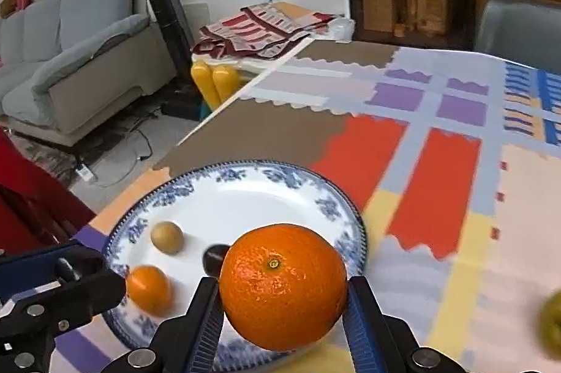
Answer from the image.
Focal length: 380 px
1. Moving the orange at (282, 279) toward the blue-patterned white plate at (227, 199): up or down, as seen in the picture?
a: up b: down
a
2. Is the orange at (282, 279) more than 8 cm wide?
a: No b: Yes
a
3. What depth direction, closer to the camera or farther from it, takes the blue-patterned white plate at (227, 199) to the orange at (282, 279)?
a: farther b: closer
b
